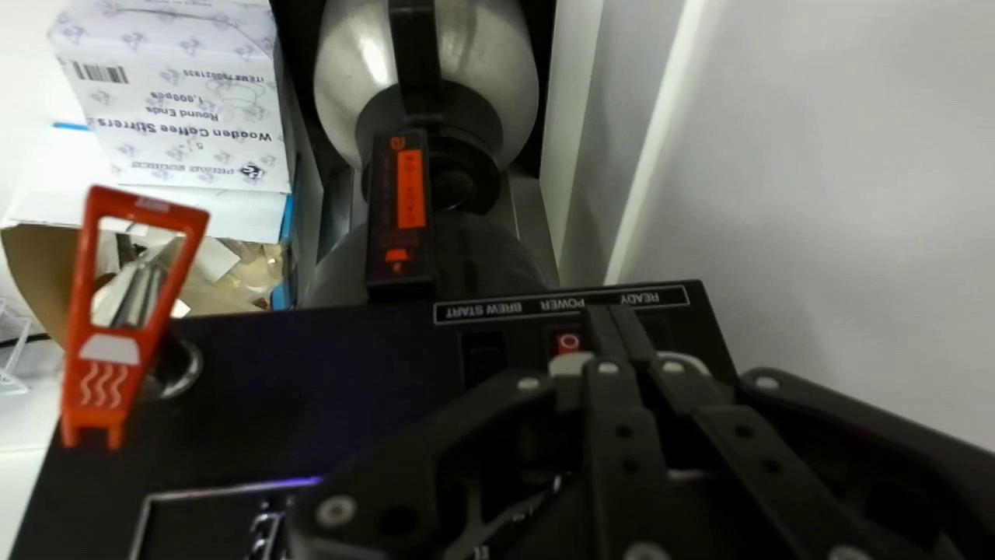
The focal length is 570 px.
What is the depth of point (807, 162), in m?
0.254
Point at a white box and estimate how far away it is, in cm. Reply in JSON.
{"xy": [167, 61], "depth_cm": 40.7}
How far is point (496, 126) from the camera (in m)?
0.388
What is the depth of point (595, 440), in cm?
9.5
